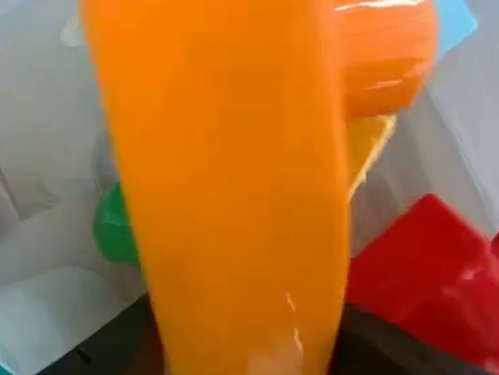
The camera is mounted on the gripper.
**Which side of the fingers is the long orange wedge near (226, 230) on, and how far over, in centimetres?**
0.7 cm left

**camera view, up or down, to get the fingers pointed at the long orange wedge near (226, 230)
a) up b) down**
a) up

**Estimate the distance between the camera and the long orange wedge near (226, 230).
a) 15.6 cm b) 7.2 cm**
b) 7.2 cm

